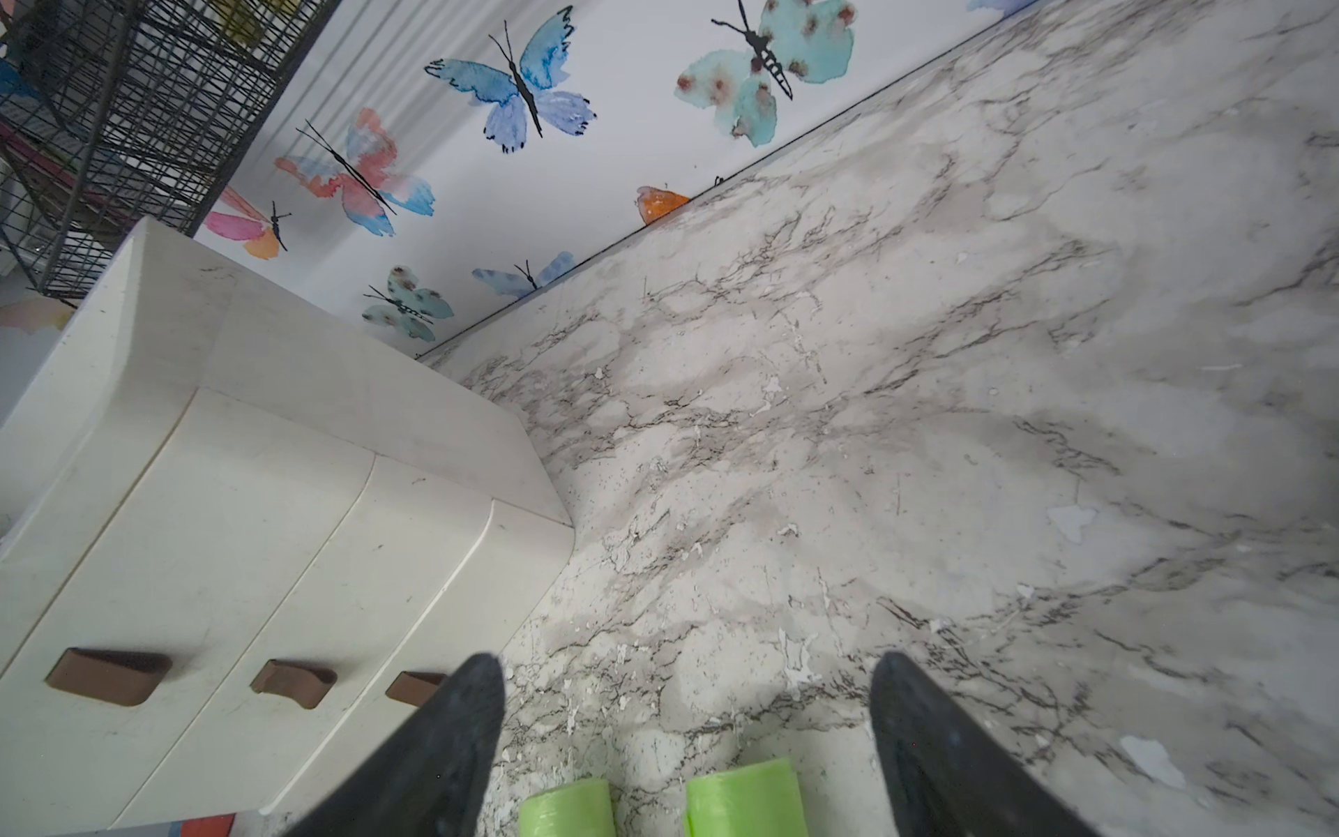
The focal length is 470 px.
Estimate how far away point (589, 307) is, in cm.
48.8
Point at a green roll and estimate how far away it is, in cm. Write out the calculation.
Pixel: (741, 803)
Edge pixels: (687, 797), (800, 797)
Size in the image = 800 - 687 = 113 px
True size ≈ 4.8 cm
Depth = focal length · true size / size in the image = 470 · 4.8 / 113 = 20.0 cm
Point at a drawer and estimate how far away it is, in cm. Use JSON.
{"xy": [415, 521], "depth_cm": 27.8}
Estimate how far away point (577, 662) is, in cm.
31.8
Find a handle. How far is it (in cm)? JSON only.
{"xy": [295, 681], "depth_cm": 27.7}
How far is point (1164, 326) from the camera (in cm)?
20.9
